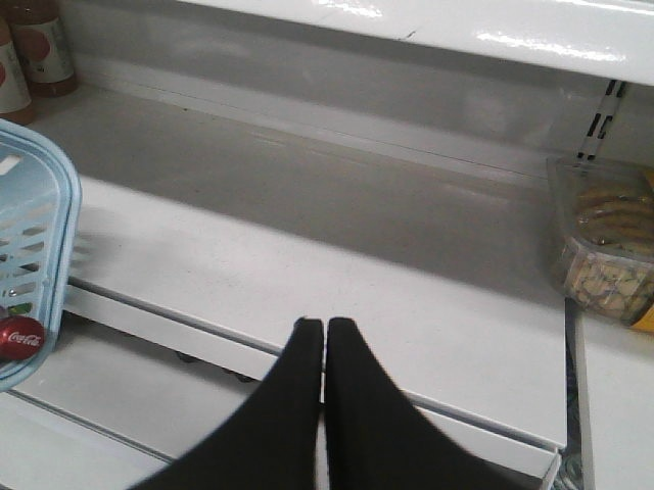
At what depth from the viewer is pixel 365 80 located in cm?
62.7

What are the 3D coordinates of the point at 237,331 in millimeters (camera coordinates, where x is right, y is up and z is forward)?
(-77, -87, 432)

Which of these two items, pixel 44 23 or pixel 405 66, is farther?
pixel 44 23

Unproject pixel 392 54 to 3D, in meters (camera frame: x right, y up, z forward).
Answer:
(0.077, 0.206, 0.596)

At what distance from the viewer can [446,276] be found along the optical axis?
49.9 cm

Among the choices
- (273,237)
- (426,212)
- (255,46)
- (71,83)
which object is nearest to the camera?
(273,237)

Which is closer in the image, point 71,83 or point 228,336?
point 228,336

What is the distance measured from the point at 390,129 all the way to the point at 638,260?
338 millimetres

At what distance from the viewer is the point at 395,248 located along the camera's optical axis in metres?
0.53

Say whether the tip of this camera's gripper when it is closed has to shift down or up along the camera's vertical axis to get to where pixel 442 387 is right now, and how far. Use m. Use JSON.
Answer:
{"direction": "down", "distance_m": 0.094}

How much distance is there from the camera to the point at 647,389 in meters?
0.41

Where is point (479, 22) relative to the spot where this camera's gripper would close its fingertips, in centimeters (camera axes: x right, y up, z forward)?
(6.4, 11.8, 9.4)

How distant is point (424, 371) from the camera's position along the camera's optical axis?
1.342 feet

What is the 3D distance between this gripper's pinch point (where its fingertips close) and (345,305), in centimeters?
34.4

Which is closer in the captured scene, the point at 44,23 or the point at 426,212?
the point at 426,212

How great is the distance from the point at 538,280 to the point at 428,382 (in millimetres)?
177

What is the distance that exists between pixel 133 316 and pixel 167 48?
0.42 meters

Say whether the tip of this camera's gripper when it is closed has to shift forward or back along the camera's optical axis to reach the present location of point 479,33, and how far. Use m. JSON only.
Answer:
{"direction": "forward", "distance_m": 0.096}

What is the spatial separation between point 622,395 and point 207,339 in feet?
1.11

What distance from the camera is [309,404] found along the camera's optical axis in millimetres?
80

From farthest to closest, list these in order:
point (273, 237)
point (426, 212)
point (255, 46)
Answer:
1. point (255, 46)
2. point (426, 212)
3. point (273, 237)

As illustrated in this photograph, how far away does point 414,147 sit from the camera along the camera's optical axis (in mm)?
652

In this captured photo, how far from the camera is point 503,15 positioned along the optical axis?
0.691 ft

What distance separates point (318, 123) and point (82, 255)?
34.0 cm

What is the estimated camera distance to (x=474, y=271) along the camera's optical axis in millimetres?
508

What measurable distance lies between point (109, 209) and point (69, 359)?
199 millimetres

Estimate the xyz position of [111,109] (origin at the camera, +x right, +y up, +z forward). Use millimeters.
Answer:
(-308, 172, 726)
